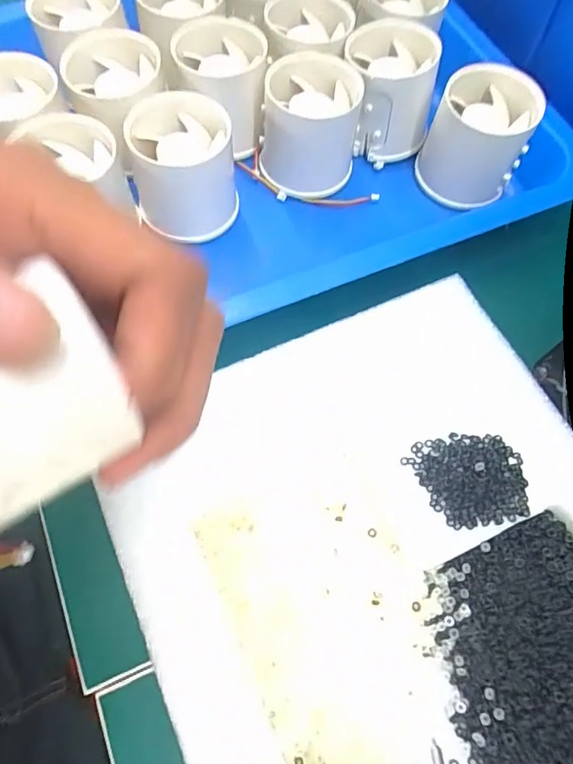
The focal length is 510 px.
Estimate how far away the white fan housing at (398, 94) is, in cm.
29.9
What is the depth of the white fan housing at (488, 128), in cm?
29.0
